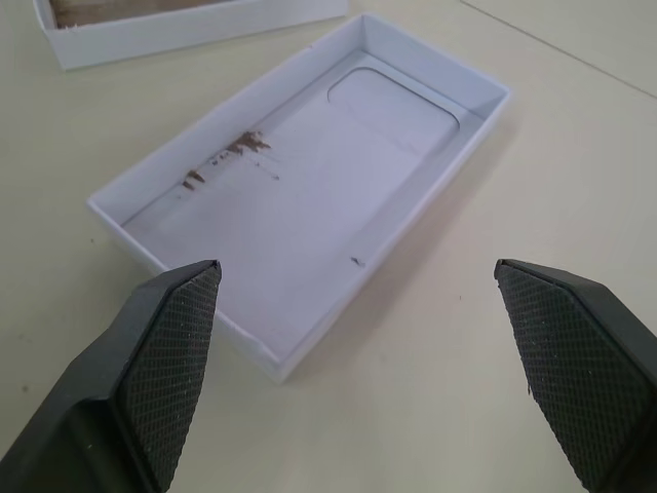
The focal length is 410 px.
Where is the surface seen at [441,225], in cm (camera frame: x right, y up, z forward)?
(5.8, 1.0, 19.7)

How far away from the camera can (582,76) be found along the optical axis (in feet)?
0.89

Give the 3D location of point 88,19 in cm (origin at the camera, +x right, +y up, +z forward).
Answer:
(-14.5, 14.1, 24.8)

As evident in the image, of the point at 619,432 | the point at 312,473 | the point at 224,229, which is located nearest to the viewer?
the point at 619,432

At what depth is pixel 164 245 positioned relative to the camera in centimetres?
17.5

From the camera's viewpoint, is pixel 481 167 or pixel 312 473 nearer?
pixel 312 473

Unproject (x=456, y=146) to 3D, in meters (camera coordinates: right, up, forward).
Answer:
(0.074, 0.055, 0.224)

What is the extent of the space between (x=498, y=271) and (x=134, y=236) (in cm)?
14.5

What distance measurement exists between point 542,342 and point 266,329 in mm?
100

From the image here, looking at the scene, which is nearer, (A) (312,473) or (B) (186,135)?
(A) (312,473)

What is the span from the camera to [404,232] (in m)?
0.18

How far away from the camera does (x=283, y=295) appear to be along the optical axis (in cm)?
16.5

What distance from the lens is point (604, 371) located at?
64 mm

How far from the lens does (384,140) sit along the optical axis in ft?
0.72

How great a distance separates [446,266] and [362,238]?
0.04m

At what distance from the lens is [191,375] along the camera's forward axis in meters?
0.08

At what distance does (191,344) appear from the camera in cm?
8.0

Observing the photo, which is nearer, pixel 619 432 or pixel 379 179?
pixel 619 432

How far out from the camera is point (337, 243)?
0.18 m

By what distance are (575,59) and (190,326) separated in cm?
32.3

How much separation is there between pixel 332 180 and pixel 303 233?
36mm

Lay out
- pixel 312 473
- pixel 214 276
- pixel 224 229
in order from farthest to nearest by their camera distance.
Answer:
pixel 224 229, pixel 312 473, pixel 214 276
